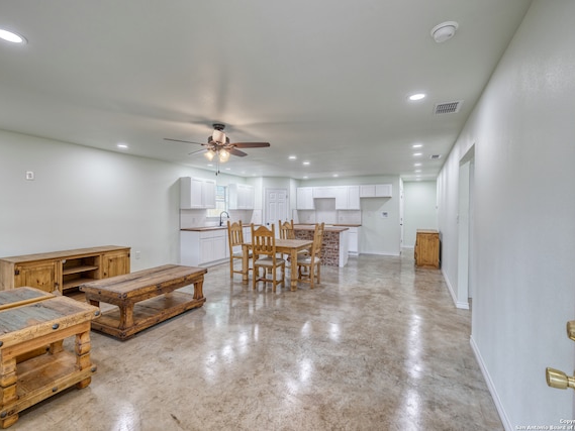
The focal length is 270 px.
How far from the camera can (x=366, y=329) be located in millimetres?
3118

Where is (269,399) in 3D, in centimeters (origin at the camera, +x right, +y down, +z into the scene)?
(-13, 131, 195)

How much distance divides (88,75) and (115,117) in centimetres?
104

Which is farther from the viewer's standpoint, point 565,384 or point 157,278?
point 157,278

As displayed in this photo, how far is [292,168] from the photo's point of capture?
694 centimetres

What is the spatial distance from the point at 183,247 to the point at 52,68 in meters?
4.72

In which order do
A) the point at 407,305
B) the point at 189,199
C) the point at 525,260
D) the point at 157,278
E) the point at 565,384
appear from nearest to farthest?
the point at 565,384 → the point at 525,260 → the point at 157,278 → the point at 407,305 → the point at 189,199

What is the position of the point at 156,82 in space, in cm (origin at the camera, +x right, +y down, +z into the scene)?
(-109, -111, 224)

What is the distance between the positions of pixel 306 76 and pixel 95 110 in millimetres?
2314

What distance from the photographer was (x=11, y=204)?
363cm

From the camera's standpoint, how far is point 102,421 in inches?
67.7

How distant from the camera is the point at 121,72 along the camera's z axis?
81.9 inches

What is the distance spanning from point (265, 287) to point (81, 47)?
3.93m

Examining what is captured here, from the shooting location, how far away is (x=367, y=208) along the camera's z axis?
8.65m

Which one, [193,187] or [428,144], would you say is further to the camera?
[193,187]

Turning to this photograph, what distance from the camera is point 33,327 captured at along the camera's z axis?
1734 millimetres

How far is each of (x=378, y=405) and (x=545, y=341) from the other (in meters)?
1.12

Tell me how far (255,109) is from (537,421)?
9.85 feet

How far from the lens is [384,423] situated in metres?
1.75

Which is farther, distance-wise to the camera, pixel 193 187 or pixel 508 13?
pixel 193 187

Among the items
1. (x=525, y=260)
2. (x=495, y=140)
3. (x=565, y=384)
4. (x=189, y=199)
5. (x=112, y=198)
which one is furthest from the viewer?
(x=189, y=199)

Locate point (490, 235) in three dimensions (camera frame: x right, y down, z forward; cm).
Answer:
(156, 16, 217)

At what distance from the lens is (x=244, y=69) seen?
80.8 inches
